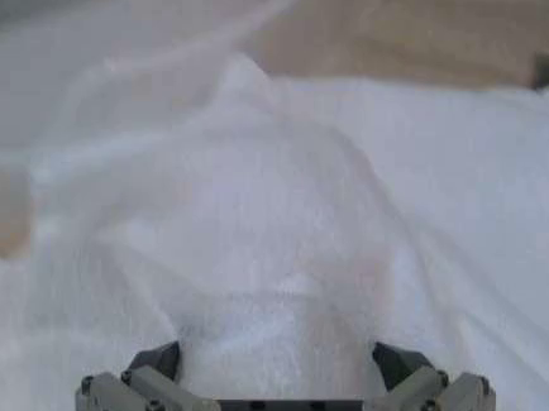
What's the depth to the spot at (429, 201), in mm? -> 327
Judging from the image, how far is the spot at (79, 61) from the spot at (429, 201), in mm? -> 314
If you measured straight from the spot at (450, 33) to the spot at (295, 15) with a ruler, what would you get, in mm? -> 203
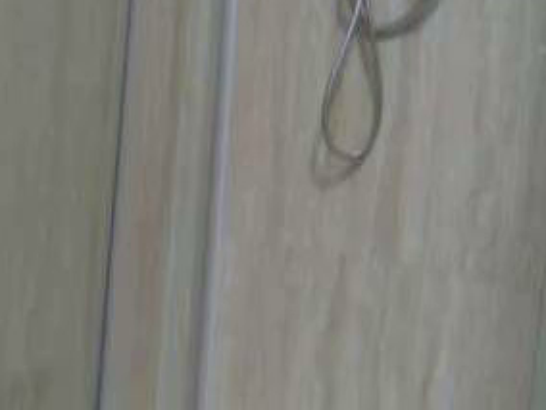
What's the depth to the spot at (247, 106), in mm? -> 1318
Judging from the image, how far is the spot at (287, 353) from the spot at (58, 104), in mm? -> 823
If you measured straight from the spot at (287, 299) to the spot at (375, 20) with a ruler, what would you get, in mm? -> 465
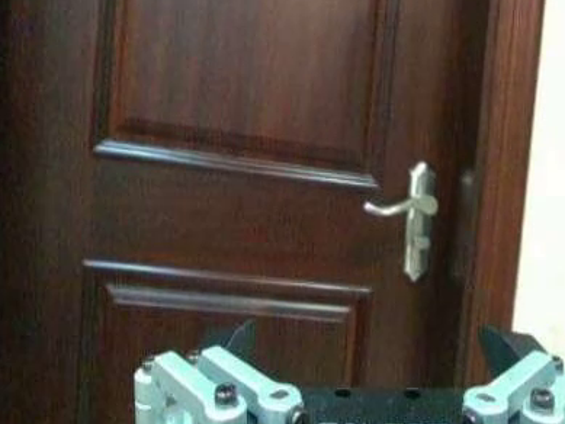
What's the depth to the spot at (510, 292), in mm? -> 663
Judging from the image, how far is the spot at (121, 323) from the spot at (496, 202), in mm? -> 570
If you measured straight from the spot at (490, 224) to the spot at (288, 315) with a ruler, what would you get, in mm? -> 329
